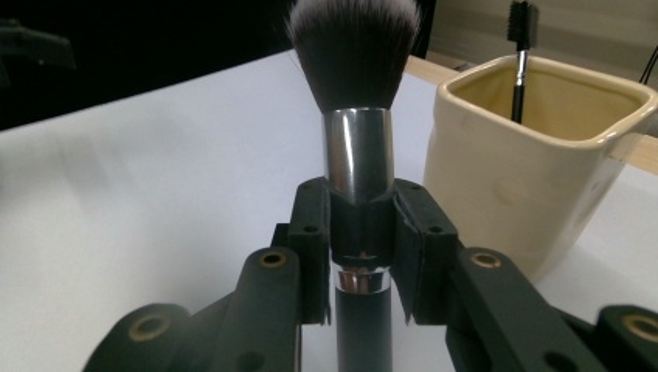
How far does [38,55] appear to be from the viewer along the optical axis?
28.8 centimetres

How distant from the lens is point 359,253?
0.291 ft

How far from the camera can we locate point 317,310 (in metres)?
0.077

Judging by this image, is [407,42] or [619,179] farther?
[619,179]

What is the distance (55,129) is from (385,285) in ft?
1.582

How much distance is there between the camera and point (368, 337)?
0.089 m

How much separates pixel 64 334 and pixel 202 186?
14.2 cm

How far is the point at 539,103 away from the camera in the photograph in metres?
0.204

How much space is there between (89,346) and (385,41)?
0.231 metres

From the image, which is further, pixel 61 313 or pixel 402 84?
pixel 402 84

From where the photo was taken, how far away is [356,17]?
8.3 centimetres

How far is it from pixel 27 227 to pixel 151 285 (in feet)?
0.477

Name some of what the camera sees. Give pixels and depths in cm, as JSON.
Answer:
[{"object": "makeup brush", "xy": [356, 117], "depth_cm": 8.9}, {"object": "thin black spoolie brush", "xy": [520, 59], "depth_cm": 19.7}, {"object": "cream square cup", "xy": [536, 155], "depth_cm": 14.1}]

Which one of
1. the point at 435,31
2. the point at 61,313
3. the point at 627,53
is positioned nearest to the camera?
the point at 61,313

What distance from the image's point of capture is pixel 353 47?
0.085m

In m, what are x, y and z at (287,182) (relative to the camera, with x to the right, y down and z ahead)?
(-0.036, -0.002, 0.299)

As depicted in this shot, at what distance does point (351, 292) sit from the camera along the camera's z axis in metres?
0.088

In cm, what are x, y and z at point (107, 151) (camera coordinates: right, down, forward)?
(-23.8, -3.6, 36.1)
